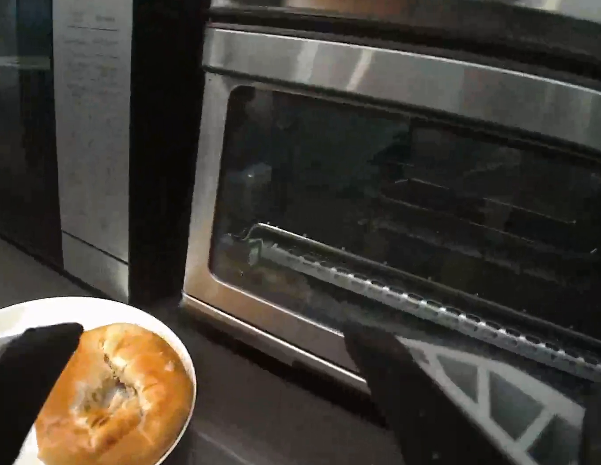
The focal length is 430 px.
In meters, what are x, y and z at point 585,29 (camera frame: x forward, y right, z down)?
(0.172, 0.120, -0.082)

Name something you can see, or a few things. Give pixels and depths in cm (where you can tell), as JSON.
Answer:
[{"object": "golden-brown bagel", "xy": [121, 406], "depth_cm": 22.1}, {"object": "wire rack", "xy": [446, 295]}, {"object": "bar handle", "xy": [476, 94], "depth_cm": 20.3}]

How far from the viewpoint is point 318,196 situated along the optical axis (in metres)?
0.26

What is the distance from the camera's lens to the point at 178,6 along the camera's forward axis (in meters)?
0.27

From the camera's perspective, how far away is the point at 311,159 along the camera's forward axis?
248 mm

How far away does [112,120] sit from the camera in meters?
0.28

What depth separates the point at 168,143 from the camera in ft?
1.00

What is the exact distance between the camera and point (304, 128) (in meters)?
0.24

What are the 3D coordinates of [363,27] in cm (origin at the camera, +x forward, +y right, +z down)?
(21.3, 3.3, -10.2)

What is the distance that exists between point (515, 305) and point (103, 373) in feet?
0.76

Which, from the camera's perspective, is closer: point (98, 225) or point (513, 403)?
point (513, 403)

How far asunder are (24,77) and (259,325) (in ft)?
0.91

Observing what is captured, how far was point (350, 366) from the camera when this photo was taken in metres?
0.27

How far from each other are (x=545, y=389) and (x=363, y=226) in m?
0.18

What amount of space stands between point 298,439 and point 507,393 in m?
0.23

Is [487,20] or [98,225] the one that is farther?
[98,225]

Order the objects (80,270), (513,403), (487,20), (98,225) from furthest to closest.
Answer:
1. (80,270)
2. (98,225)
3. (487,20)
4. (513,403)

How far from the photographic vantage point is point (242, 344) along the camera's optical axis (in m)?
0.35
